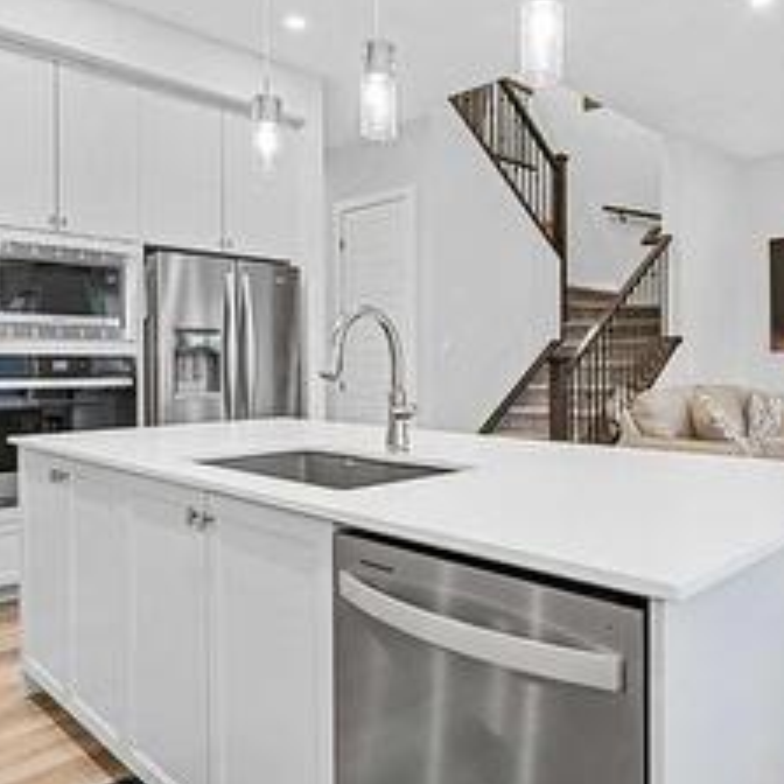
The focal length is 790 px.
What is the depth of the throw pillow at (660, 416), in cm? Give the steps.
Endpoints: (629, 413), (689, 413)
Real size ~ 25.9 cm
Size in the image = 689 - 629 = 60 px
Distance = focal length * real size / size in the image = 790 * 25.9 / 60 = 341.0 cm
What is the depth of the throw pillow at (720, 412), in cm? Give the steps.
Endpoints: (689, 415), (744, 415)
Real size ~ 22.5 cm
Size in the image = 744 - 689 = 55 px
Distance = focal length * real size / size in the image = 790 * 22.5 / 55 = 323.2 cm
